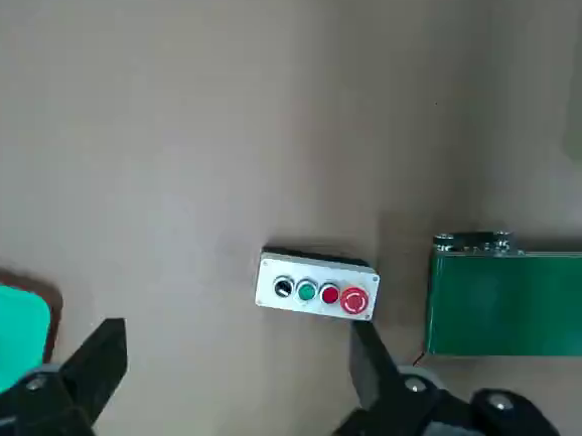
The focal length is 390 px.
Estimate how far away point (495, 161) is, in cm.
59.4
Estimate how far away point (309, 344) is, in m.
0.638
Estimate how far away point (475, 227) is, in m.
0.609
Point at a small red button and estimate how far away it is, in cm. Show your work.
Location: (354, 299)
Endpoints: (340, 301), (368, 301)
Apparent span = 368 - 340 = 28 px
True span: about 3.7 cm
Depth = focal length * true span / apparent span = 390 * 3.7 / 28 = 51.5 cm
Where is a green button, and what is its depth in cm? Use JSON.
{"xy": [307, 290], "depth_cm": 54.4}
